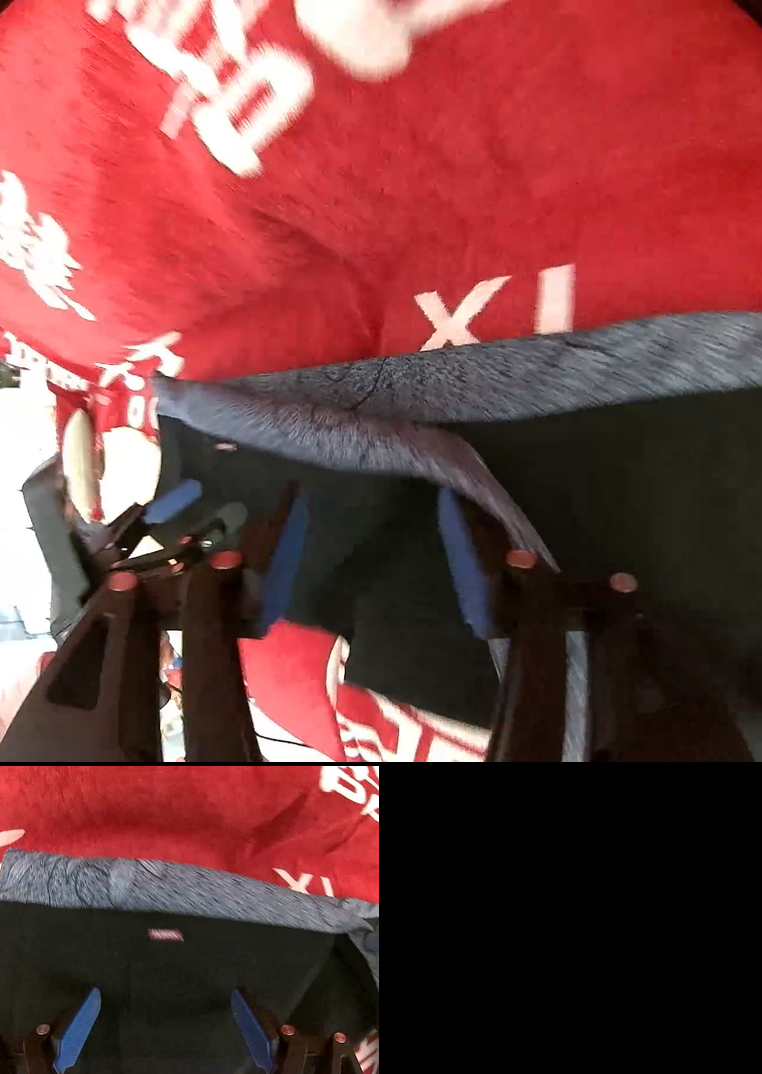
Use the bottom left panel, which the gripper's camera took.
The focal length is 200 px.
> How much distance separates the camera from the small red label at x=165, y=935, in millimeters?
around 139 millimeters
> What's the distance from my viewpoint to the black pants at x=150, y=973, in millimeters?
around 128 millimeters
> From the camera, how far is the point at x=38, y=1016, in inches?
around 3.7 inches
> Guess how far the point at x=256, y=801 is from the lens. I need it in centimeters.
around 16.1 centimeters
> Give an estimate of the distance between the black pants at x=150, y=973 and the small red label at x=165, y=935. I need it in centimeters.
around 2.9 centimeters
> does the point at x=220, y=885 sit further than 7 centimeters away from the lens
yes
